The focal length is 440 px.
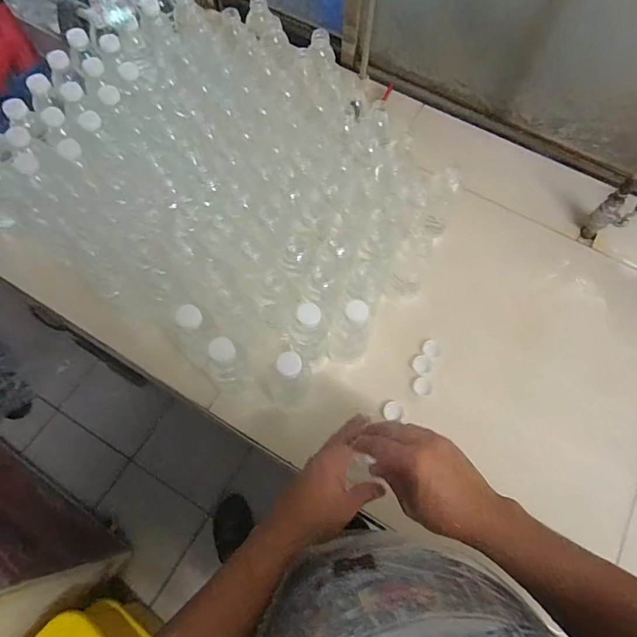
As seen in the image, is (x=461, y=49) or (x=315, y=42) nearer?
(x=315, y=42)

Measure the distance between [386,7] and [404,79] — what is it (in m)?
0.141

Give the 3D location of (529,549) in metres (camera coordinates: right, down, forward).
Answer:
(0.184, 0.201, 0.383)

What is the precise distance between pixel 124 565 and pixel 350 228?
1229 mm

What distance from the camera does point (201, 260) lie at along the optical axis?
2.024 feet

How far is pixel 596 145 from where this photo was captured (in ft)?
2.847

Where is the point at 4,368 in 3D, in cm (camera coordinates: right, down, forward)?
(-96.3, 15.3, 134.9)

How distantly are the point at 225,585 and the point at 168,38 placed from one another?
0.877 meters

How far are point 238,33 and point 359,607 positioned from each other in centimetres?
90.6

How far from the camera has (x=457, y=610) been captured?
1.070 feet

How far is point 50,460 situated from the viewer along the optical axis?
1.376 meters

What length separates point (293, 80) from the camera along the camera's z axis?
2.524ft

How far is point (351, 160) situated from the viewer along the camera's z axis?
68.4 cm

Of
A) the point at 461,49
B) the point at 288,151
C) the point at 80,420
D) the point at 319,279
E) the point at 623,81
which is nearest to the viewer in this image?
the point at 319,279

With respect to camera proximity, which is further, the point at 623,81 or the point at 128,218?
the point at 623,81

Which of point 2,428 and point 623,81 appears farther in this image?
point 2,428

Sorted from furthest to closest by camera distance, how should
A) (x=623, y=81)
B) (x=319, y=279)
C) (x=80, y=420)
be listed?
1. (x=80, y=420)
2. (x=623, y=81)
3. (x=319, y=279)

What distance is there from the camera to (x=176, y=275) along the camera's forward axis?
2.065ft

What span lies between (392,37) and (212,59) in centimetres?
41.1

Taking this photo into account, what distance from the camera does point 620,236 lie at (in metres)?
0.837

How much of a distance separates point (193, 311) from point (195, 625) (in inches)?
12.99

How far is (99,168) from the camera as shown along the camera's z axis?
26.64 inches

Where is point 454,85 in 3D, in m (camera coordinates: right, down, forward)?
(0.288, -0.496, 0.932)
